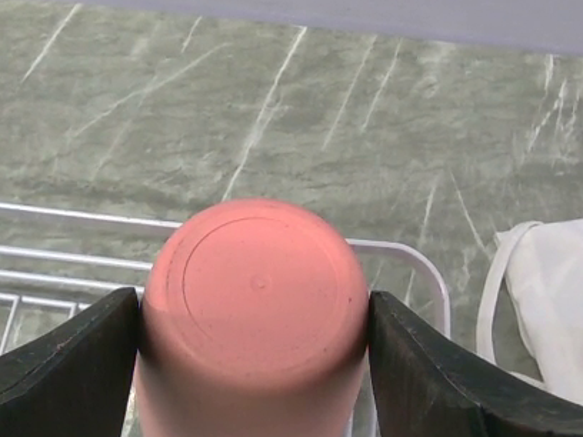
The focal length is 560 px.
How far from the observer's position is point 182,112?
34.3 cm

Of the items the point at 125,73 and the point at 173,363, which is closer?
the point at 173,363

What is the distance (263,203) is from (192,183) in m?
0.18

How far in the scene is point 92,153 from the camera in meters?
0.33

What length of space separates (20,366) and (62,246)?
234mm

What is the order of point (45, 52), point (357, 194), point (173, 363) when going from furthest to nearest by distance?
point (45, 52) > point (357, 194) > point (173, 363)

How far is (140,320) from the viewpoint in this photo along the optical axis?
14.1 centimetres

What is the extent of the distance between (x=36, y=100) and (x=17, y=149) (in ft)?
0.11

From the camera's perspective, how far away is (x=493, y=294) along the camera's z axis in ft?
0.99

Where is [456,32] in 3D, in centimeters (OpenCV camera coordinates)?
(10.6, -12.0, 37.0)

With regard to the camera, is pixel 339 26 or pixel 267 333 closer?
pixel 267 333

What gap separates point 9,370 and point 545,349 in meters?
0.27

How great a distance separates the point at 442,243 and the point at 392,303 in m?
0.20

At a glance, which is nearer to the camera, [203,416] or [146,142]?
[203,416]

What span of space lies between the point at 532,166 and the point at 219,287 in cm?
26.5

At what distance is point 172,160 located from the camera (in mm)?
331

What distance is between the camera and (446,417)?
0.266 feet

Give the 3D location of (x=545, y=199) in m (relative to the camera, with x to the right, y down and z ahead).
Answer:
(0.149, -0.011, 0.336)

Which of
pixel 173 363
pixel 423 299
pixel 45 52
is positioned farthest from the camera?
pixel 45 52

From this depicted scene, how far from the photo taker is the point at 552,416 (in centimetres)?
7.0

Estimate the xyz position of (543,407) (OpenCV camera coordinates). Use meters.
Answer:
(0.034, 0.025, 0.075)

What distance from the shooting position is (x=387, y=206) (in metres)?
0.33

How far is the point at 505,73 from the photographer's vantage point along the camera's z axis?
36.7cm
